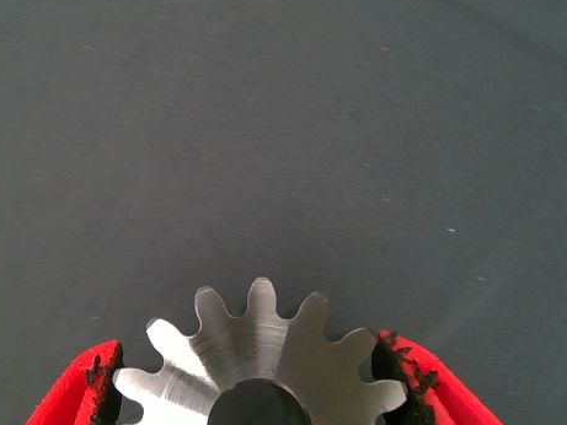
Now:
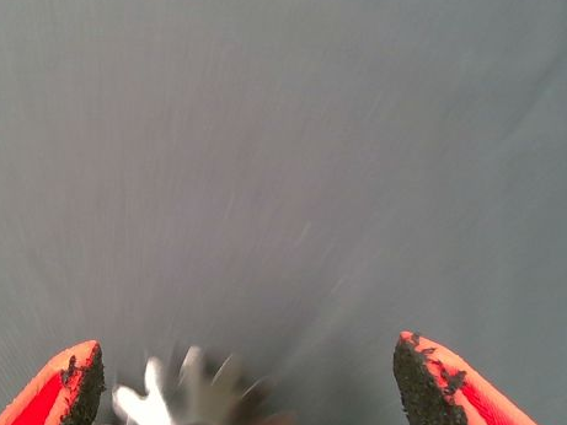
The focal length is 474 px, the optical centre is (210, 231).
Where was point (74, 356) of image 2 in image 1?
on the gripper
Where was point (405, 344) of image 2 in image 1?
on the gripper
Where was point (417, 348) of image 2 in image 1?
on the gripper
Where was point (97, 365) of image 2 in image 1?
on the gripper
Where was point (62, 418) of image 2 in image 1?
on the gripper
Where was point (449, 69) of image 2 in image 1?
out of view
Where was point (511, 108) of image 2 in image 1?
out of view
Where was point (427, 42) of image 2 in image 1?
out of view
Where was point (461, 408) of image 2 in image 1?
on the gripper
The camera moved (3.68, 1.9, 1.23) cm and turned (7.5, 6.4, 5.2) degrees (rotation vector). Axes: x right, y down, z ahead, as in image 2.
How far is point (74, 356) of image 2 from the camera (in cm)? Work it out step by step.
Match in image 1: it moves with the camera, so can't triangulate
Depth ≈ 8.3 cm
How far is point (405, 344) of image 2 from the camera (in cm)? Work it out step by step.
Match in image 1: it moves with the camera, so can't triangulate
Depth ≈ 8.8 cm
